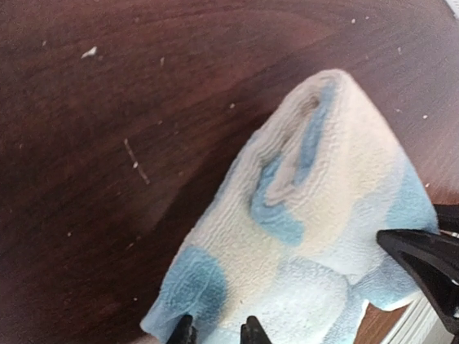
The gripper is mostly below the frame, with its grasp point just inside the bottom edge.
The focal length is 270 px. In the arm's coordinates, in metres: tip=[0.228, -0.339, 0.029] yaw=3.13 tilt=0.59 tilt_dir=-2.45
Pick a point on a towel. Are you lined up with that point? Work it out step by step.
Towel: pixel (283, 250)
Going straight down, the gripper lands at: (214, 323)
Offset right in the image ≈ 0.029 m
Offset up in the image ≈ 0.026 m
Image right, in the arm's axes = (cos(yaw), sin(yaw)) = (cos(3.13), sin(3.13)) = (-1.000, 0.012)
Image up, in the arm's axes = (-sin(yaw), cos(yaw)) = (-0.012, -1.000)
Move = offset right × image right + offset up × image up = 0.029 × (-1.000, 0.012) + 0.026 × (-0.012, -1.000) = (-0.029, -0.026) m
Goal = tip + move = (0.228, -0.339) + (-0.029, -0.026) = (0.199, -0.365) m
Distance to move = √((-0.029)² + (-0.026)²) = 0.039 m
Lined up (within 0.02 m)? 0.039 ≥ 0.02, so no
